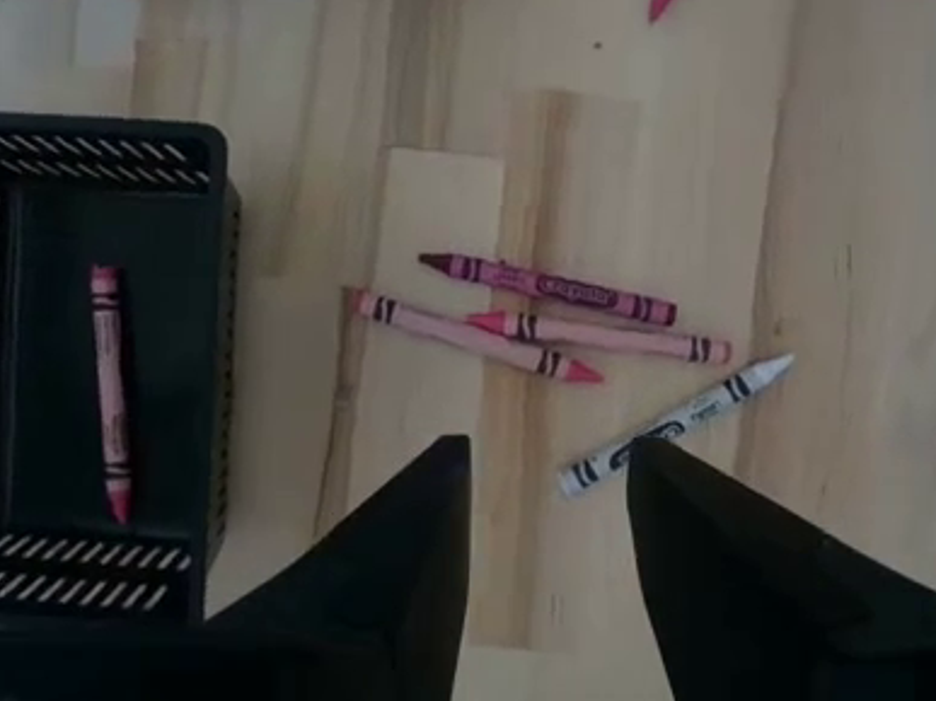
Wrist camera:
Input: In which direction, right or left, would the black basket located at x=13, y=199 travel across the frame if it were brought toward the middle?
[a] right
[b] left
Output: [a] right
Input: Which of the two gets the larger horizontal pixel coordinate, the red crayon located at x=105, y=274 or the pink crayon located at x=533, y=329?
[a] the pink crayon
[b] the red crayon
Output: [a] the pink crayon
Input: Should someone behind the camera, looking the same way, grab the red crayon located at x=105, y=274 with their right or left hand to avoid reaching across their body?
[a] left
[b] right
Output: [a] left
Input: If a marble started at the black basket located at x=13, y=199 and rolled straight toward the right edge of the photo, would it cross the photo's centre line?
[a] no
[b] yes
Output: [b] yes
